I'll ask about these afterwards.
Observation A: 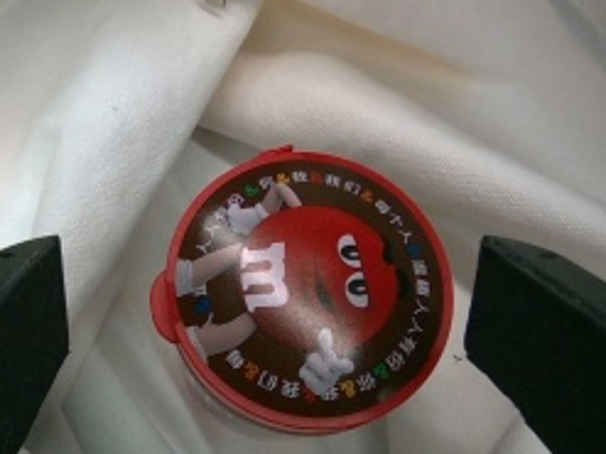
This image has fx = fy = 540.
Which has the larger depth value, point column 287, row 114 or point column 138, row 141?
Point column 287, row 114.
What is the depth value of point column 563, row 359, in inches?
3.2 inches.
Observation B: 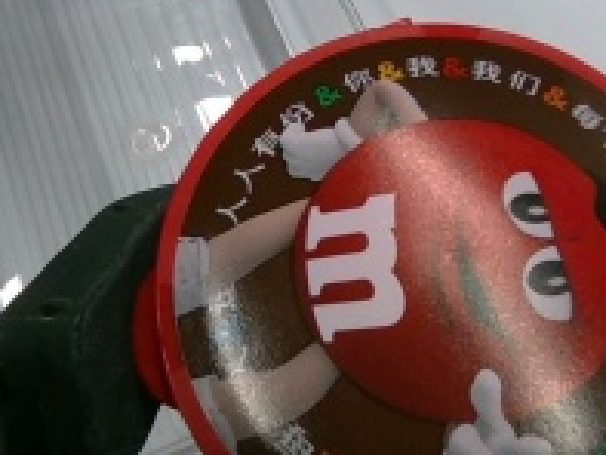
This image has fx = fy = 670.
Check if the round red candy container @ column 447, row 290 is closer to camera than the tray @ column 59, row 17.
Yes.
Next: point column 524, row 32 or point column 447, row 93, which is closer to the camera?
Point column 447, row 93.
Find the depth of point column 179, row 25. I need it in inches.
12.3 inches.
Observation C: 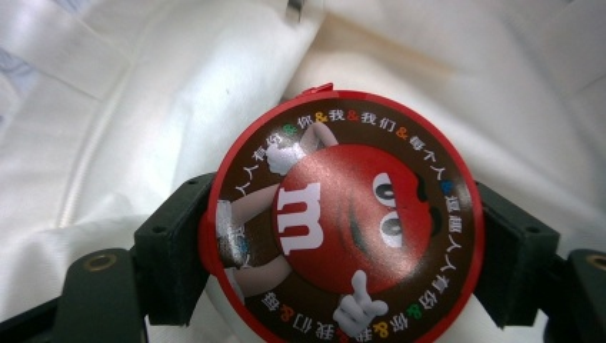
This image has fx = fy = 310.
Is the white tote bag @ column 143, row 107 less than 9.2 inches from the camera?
Yes.
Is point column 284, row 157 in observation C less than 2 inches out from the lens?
No.
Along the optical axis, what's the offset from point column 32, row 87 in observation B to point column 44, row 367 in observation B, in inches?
-8.9 inches.
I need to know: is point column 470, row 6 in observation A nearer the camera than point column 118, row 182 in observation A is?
No.
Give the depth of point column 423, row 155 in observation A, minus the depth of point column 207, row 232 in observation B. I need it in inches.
2.9 inches.
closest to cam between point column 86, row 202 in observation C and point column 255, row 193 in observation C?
Point column 255, row 193 in observation C.
